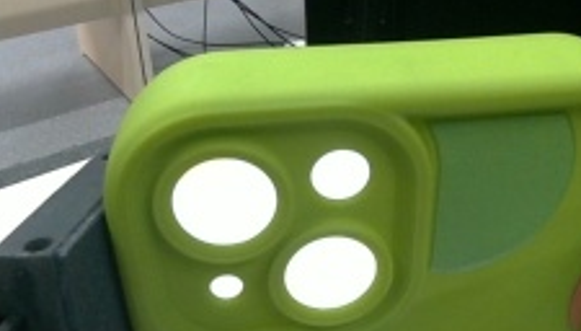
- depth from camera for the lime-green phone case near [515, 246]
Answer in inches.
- 3.2 in
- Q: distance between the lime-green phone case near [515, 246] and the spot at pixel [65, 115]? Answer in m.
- 1.883 m
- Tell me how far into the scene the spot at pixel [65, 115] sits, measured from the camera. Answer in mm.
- 1808 mm
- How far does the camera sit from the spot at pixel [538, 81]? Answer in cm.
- 7.0 cm
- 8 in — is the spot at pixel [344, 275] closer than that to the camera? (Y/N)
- Y
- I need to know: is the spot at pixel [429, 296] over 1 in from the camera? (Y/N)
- Y
